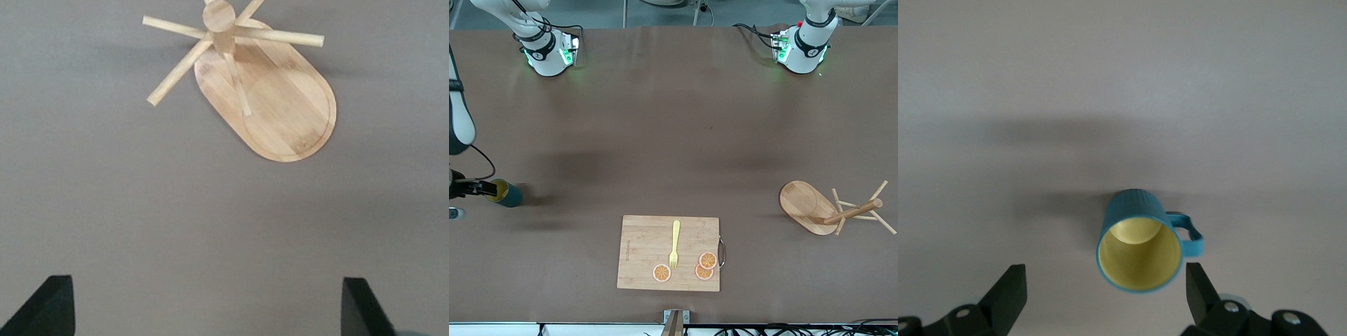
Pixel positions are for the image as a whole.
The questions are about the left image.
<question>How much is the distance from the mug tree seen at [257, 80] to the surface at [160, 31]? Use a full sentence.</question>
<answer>Taking depth into account, the mug tree seen at [257, 80] and the surface at [160, 31] are 15 centimeters apart.</answer>
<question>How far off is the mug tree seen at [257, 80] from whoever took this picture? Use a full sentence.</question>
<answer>Looking through the camera, the mug tree seen at [257, 80] is about 61 centimeters away.</answer>
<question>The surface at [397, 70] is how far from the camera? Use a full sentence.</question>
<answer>From the viewpoint of this photo, the surface at [397, 70] is 62 centimeters away.</answer>
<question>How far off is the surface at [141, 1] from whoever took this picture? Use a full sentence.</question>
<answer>From where the picture was taken, the surface at [141, 1] is about 61 centimeters away.</answer>
